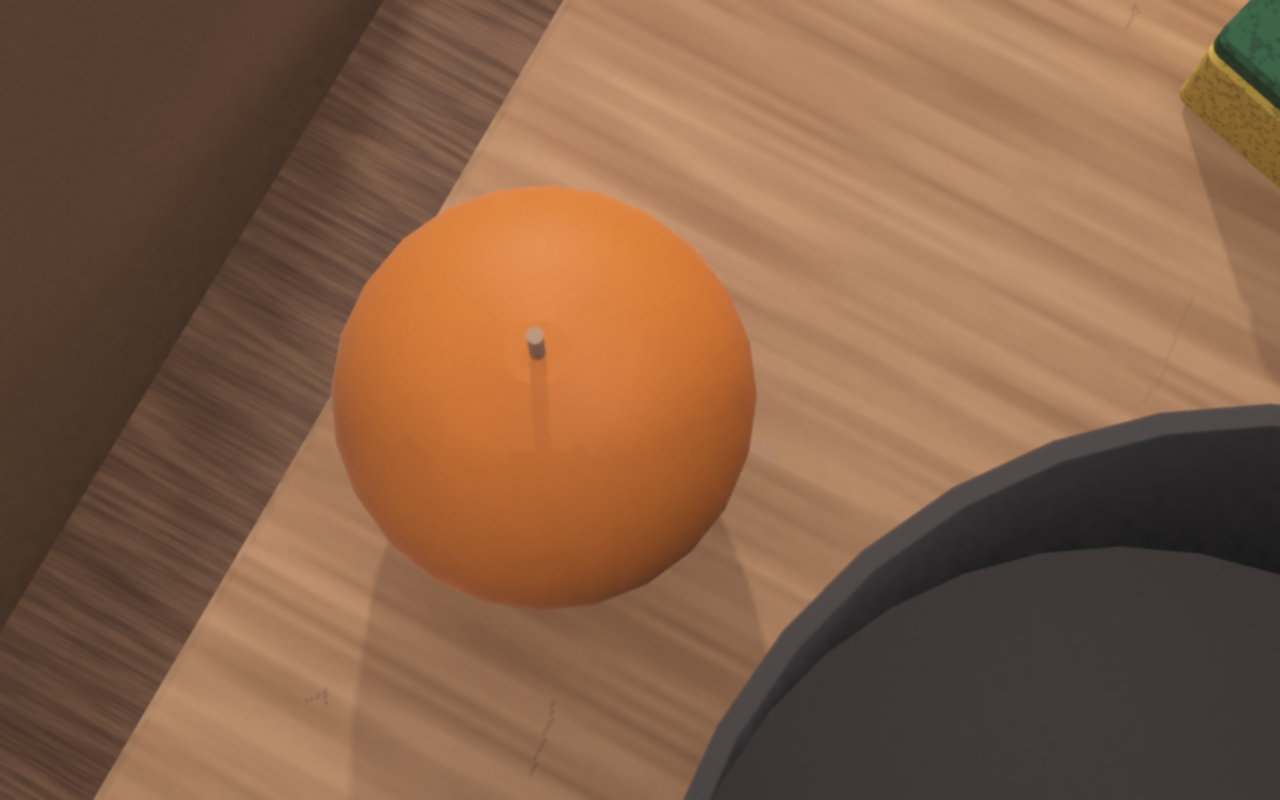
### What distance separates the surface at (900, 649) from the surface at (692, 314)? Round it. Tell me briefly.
Approximately 8 cm.

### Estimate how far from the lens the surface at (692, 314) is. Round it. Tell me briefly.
The depth is 34 cm.

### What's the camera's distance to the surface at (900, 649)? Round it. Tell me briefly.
That's 37 cm.

